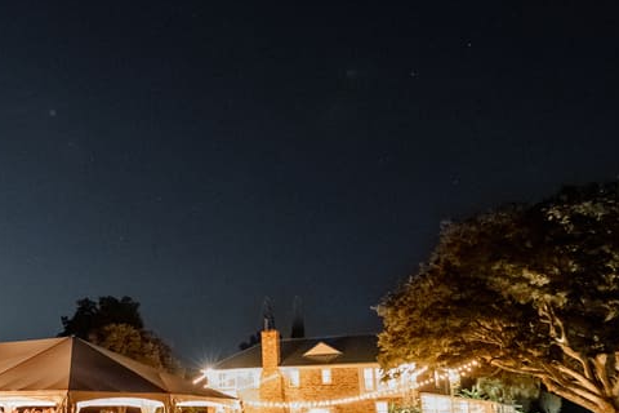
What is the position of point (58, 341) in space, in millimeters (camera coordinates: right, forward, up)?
(-7117, 17519, -3891)

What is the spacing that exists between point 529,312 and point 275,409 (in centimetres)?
1650

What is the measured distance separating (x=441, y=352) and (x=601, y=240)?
589 cm

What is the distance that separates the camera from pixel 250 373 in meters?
37.5

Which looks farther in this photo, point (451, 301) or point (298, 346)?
point (298, 346)

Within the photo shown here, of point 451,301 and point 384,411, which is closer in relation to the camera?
point 451,301

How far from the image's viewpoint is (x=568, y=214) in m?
23.5

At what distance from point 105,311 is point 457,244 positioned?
3635 centimetres

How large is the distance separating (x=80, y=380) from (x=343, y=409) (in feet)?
73.3

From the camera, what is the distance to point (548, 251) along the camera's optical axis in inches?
894

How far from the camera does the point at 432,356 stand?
960 inches

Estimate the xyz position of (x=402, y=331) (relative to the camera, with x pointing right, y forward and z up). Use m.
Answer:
(3.09, 24.83, -4.59)

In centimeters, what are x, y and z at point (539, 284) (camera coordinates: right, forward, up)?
(684, 2304, -263)

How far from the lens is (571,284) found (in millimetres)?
22788

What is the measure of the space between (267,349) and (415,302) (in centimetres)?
1419

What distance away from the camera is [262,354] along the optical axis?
37413 millimetres

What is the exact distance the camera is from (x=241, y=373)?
124 feet

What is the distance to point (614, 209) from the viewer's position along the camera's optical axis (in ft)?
75.9

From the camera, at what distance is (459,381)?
31009mm

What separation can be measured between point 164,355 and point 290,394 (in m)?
13.1
